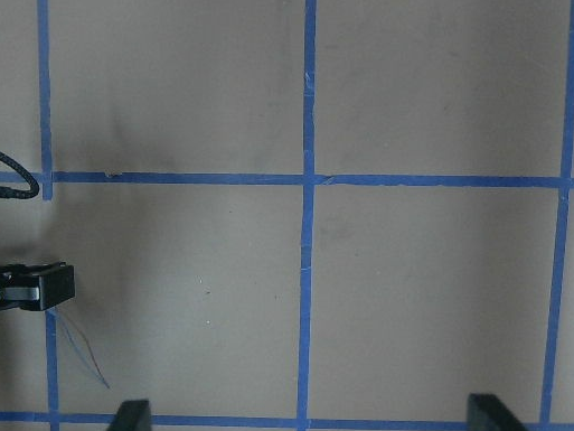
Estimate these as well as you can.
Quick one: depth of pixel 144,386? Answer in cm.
50.4 centimetres

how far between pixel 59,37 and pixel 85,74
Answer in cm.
4.0 centimetres

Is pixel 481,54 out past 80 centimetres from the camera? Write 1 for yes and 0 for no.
0

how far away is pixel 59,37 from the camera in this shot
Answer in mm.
468 millimetres

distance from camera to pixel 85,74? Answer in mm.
472 millimetres

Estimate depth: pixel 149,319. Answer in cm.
49.8 centimetres

